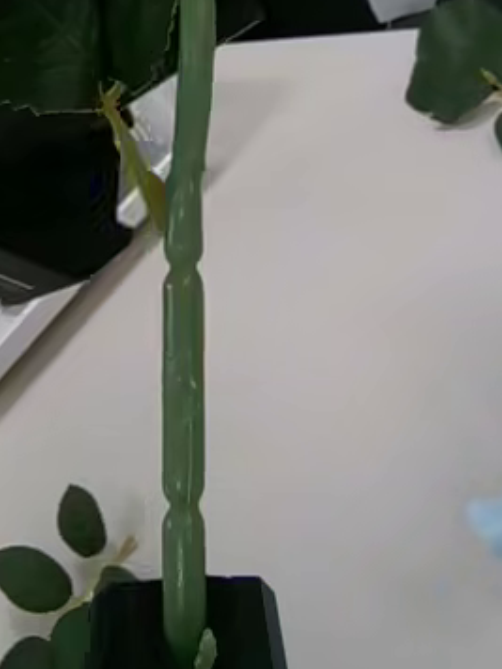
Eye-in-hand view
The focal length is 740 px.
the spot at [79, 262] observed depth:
14.3 cm
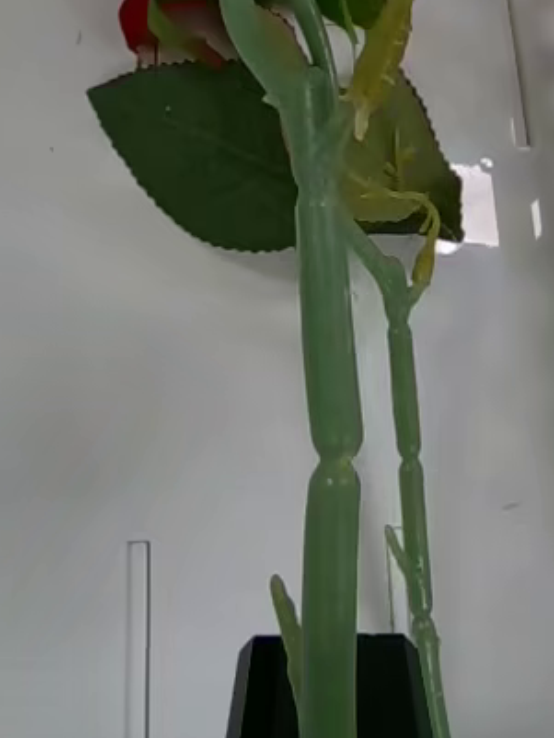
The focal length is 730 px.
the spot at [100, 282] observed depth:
18.2 cm
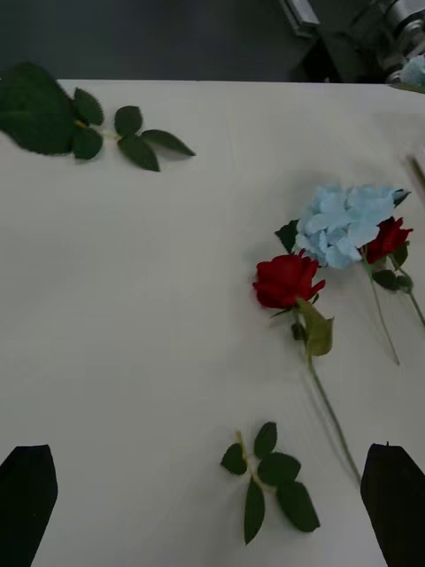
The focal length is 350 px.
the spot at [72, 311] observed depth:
32.5 cm
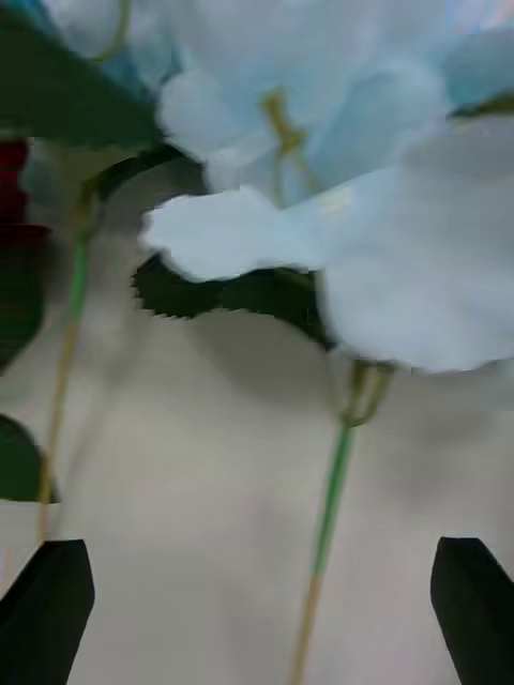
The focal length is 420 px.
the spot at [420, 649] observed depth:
15.1 cm
